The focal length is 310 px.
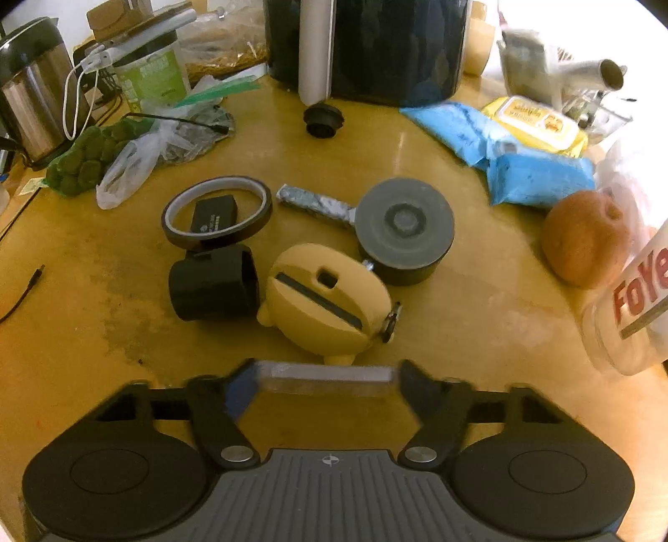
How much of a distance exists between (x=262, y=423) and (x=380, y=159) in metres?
0.24

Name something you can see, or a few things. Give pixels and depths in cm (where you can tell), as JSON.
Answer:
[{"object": "foil-wrapped bar", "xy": [312, 204], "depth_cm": 22.5}, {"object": "black cylinder", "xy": [212, 287], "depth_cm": 15.8}, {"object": "clear plastic case", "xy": [325, 377]}, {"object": "apple", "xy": [585, 237], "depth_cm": 16.2}, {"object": "tape ring", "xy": [250, 227]}, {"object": "black air fryer", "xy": [367, 45], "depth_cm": 25.5}]

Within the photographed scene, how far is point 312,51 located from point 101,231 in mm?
258

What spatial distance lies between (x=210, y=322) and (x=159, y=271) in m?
0.07

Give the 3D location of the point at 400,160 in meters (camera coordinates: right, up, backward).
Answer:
(0.064, 0.119, -0.266)

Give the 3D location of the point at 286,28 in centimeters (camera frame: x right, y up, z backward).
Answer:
(-5.0, 29.8, -26.0)

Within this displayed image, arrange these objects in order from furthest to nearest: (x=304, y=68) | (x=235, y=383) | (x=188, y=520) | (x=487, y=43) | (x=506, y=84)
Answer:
(x=487, y=43) > (x=506, y=84) > (x=304, y=68) > (x=235, y=383) > (x=188, y=520)

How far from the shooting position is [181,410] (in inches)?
3.16

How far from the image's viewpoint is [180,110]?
0.27m

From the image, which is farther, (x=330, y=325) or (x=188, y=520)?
(x=330, y=325)

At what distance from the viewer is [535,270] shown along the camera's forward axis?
0.674 feet

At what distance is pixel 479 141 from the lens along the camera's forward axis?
0.835 feet

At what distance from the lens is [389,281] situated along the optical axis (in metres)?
0.19

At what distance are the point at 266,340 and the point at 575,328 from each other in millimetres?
222

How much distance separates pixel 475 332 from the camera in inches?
7.20

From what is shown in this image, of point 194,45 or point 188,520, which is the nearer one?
point 188,520

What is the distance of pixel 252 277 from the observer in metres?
0.18

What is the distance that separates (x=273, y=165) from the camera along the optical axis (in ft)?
0.87
